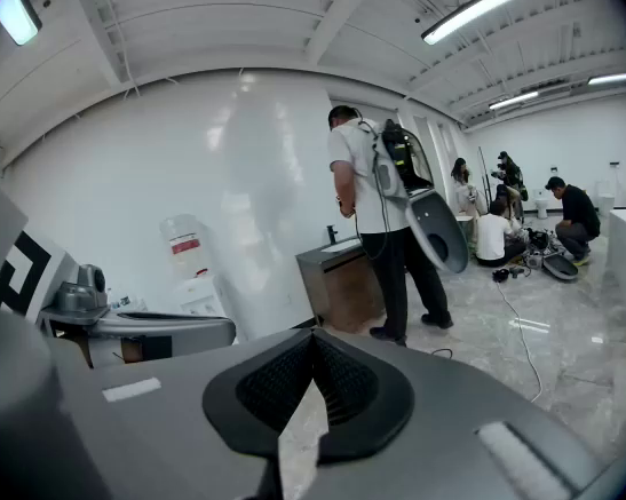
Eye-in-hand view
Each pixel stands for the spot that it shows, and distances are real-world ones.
The direct distance between the spot at 404,326 and the spot at 282,134 works out to 6 ft.
The direct distance between the spot at 258,200 and the spot at 442,117 works out to 13 ft.
The direct distance between the spot at 467,322 and the spot at 216,255 works out to 7 ft.
In this image, the depth of the spot at 442,117 is roughly 8 ft.
The camera depth at the spot at 404,326 is 3 ft.
